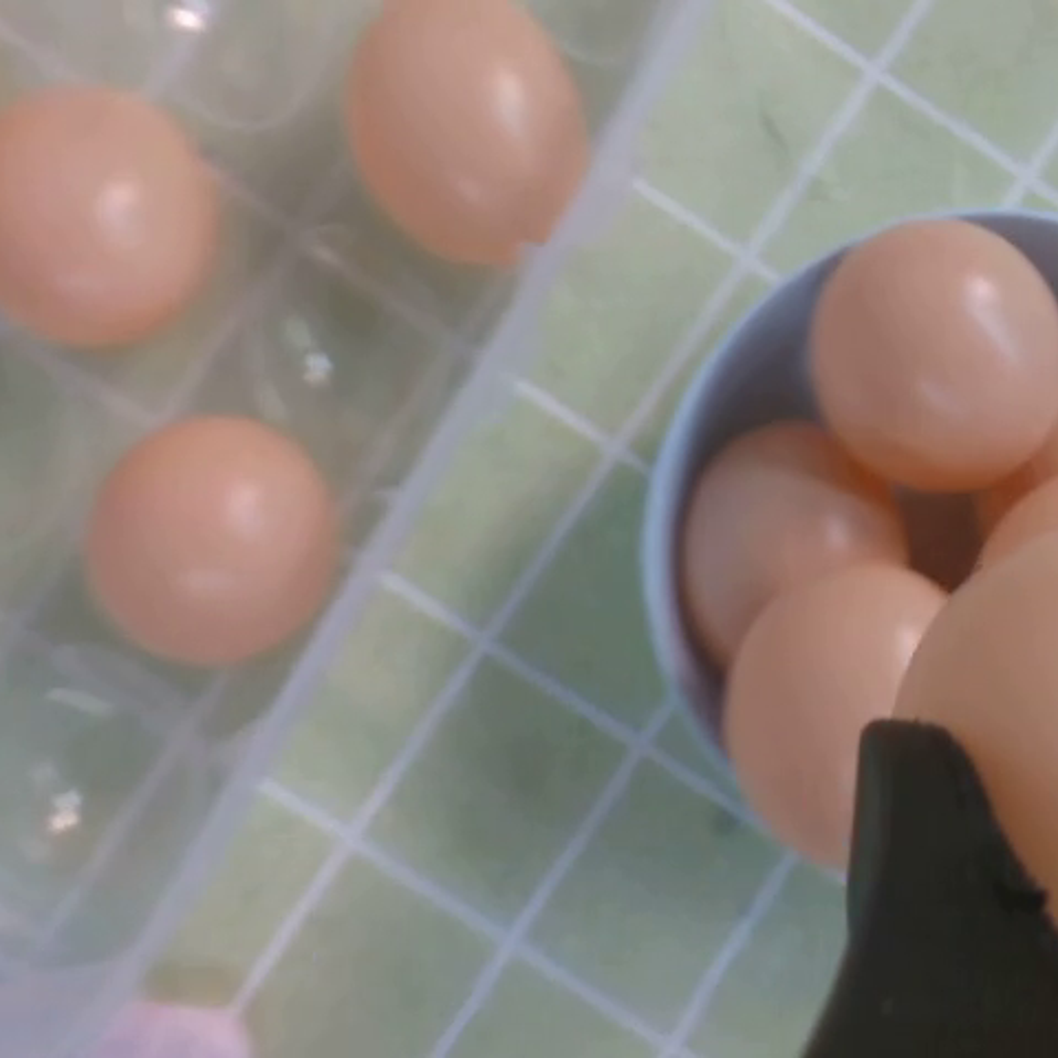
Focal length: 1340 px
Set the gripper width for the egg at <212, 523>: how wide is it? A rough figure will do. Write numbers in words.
Forty-three millimetres
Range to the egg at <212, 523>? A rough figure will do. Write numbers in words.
Two hundred twenty-nine millimetres
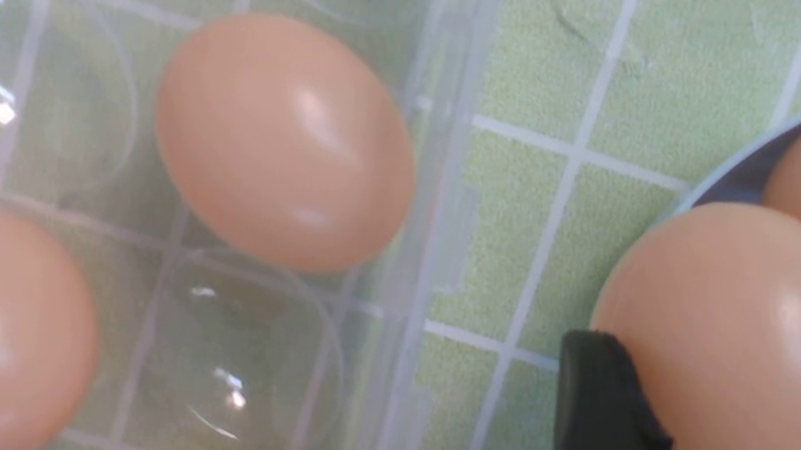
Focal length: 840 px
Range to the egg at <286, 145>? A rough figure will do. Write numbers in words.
One hundred forty-three millimetres
